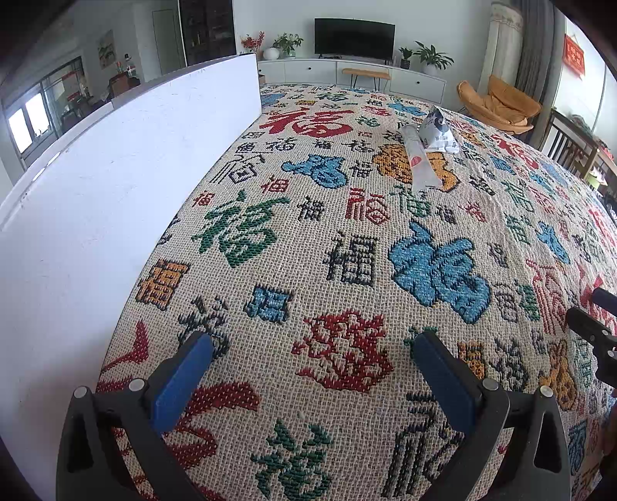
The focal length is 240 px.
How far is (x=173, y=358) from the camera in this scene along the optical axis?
0.08 meters

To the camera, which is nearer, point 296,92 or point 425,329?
point 425,329

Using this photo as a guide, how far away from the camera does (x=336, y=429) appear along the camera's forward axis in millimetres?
86

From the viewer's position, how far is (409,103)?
35.9cm

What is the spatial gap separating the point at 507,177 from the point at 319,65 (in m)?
2.63

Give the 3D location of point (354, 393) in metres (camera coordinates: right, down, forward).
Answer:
(0.019, 0.058, 0.096)

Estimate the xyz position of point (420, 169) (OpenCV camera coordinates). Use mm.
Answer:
(92, -82, 176)

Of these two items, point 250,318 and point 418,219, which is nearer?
point 250,318

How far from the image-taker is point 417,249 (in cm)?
14.4

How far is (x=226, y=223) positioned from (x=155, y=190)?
0.06 meters

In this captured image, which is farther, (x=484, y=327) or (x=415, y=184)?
(x=415, y=184)

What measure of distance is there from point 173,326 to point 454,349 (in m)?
0.15

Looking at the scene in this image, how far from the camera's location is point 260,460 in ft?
0.25

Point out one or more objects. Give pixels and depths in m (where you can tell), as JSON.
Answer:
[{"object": "white board", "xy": [96, 216]}, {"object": "cloth", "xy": [347, 270], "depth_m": 0.136}]

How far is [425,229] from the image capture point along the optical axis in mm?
155

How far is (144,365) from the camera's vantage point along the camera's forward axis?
0.10 m

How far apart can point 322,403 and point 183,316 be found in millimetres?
87

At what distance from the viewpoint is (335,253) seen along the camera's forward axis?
142 millimetres
